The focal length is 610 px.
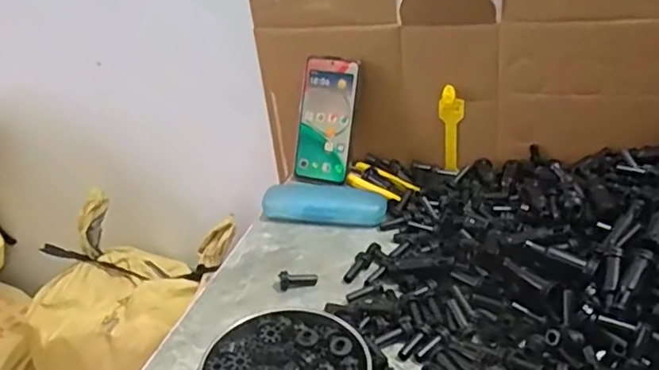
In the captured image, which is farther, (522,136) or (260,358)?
(522,136)

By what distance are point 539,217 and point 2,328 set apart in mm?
1033

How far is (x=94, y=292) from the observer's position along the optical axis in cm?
98.4

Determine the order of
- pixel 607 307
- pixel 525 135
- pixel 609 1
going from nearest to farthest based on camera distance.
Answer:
pixel 607 307 → pixel 609 1 → pixel 525 135

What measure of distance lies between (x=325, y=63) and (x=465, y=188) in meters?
0.254

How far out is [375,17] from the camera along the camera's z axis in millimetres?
791

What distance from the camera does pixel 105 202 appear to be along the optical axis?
103.1 cm

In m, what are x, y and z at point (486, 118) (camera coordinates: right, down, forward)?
(0.209, -0.088, 0.815)

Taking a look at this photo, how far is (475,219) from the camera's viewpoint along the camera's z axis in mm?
697

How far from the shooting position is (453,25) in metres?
0.770

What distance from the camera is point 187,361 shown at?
56.1 centimetres

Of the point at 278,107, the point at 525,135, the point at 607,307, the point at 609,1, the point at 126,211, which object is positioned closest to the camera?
the point at 607,307

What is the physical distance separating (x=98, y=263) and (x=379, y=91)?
0.549 metres

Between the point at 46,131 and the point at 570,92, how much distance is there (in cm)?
99.0

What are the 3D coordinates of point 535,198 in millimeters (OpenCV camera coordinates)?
(231, 16, 687)

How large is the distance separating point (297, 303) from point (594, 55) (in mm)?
458

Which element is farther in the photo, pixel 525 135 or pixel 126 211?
pixel 126 211

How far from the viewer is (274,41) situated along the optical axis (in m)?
0.856

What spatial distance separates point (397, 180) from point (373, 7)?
227 millimetres

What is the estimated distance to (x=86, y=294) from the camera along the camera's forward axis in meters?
0.981

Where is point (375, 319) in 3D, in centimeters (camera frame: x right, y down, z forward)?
(4.3, 12.8, 58.1)

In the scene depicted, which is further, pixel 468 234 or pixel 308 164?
pixel 308 164

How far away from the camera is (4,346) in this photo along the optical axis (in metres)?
1.144
